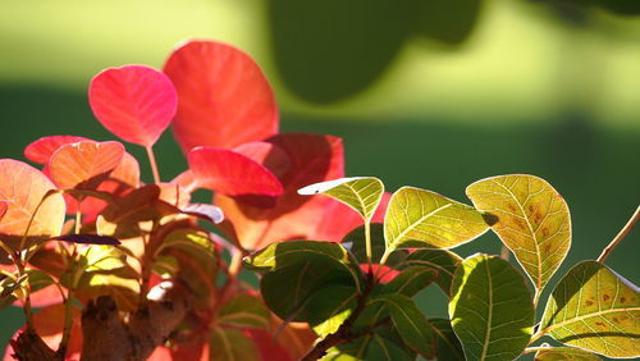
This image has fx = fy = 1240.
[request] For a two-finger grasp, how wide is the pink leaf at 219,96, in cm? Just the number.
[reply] 5.1
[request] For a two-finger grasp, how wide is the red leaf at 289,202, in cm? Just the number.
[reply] 4.4
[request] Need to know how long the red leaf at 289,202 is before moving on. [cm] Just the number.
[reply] 6.8
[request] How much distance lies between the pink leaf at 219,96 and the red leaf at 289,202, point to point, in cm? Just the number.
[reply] 6.3
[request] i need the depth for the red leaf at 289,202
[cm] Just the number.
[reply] 57.6
